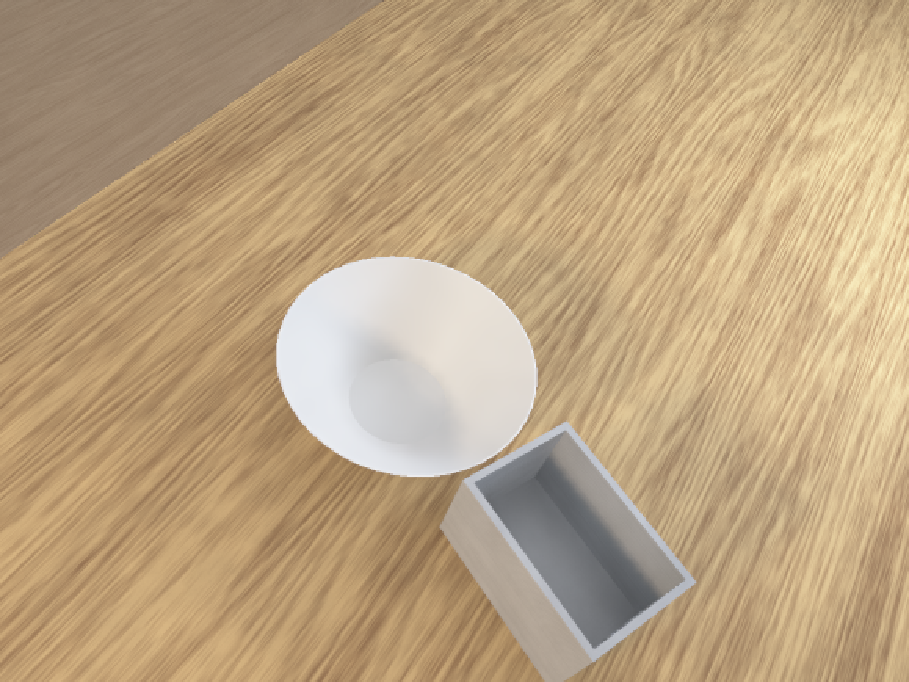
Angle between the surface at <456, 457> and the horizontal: 49 deg
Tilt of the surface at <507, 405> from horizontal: 49 deg
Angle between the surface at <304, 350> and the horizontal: 48 deg
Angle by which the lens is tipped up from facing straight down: 37 deg
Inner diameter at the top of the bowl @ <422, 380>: 16.1 cm
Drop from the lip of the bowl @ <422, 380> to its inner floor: 5.2 cm
